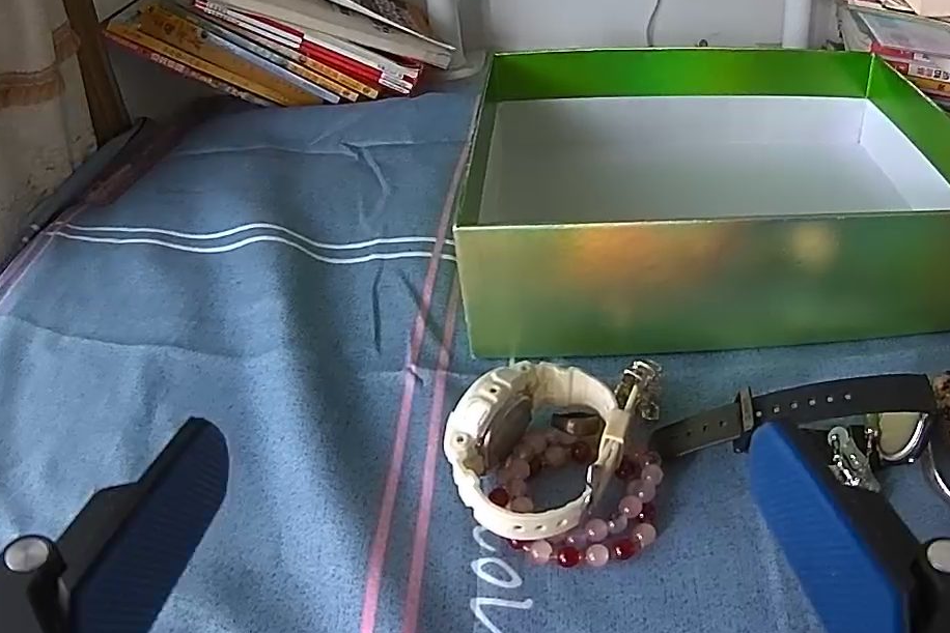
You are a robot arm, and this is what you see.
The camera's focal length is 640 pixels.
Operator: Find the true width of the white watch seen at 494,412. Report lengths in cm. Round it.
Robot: Approximately 6 cm.
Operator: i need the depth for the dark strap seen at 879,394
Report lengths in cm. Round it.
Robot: Approximately 20 cm.
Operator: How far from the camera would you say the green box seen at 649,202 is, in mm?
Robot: Approximately 376 mm.
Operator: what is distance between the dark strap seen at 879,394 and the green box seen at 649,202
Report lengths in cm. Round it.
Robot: Approximately 20 cm.
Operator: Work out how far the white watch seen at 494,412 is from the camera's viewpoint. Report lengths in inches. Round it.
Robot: Approximately 9 in.
